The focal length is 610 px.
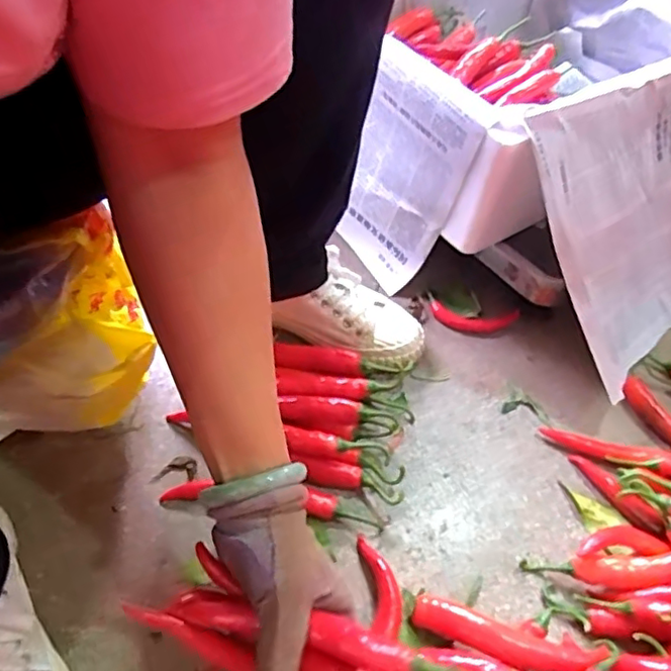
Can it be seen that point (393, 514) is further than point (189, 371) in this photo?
Yes

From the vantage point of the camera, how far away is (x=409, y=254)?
65.7 centimetres

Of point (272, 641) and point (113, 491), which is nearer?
point (272, 641)

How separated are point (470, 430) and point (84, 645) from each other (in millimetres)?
357

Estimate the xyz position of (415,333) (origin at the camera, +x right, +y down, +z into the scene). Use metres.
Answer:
(0.079, -0.001, 0.597)

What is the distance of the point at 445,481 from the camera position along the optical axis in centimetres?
53.2

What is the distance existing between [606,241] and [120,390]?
1.514ft

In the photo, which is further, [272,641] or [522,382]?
[522,382]

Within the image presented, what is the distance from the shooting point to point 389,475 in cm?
52.5

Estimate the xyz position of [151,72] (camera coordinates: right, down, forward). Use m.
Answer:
(-0.079, -0.112, 0.259)

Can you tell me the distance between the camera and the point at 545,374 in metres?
0.621

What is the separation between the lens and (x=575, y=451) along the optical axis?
55.8 cm

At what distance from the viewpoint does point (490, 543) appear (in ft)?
1.650

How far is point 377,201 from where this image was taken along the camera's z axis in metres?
0.661

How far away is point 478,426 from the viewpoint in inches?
22.47

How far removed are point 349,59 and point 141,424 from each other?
350 mm

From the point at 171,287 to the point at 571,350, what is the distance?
0.459m

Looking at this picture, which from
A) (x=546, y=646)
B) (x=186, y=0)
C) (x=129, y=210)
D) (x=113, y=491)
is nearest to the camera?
(x=186, y=0)

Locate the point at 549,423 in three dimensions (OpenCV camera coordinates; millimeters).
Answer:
(203, 84, 578)

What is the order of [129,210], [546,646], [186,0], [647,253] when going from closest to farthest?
[186,0]
[129,210]
[546,646]
[647,253]

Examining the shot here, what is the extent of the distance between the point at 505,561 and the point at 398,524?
91 mm

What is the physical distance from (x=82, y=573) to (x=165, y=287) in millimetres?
261

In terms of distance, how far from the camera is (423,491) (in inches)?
20.68
